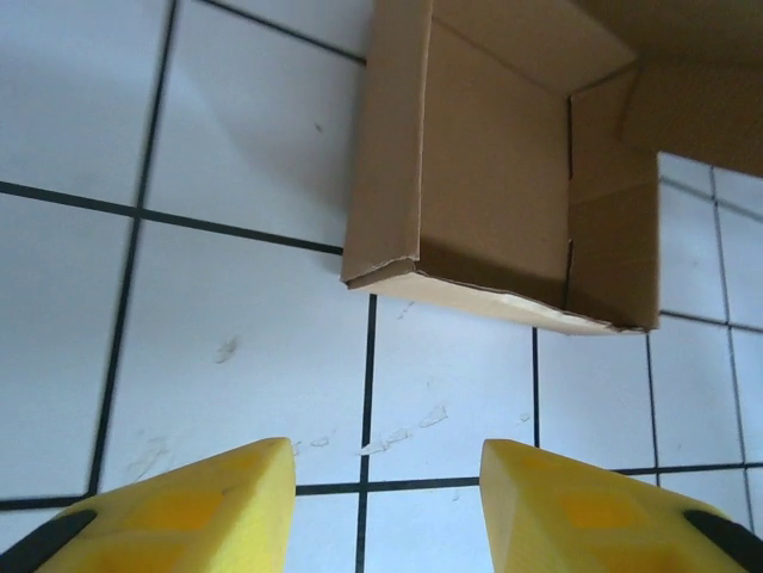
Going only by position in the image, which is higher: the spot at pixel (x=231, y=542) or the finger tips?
the finger tips
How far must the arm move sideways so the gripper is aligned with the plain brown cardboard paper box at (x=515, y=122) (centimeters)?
7.7 cm to the right
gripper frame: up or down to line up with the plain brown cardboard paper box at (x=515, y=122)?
up
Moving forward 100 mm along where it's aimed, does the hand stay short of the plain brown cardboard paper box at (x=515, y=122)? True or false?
true
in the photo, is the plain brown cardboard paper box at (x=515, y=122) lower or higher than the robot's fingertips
higher
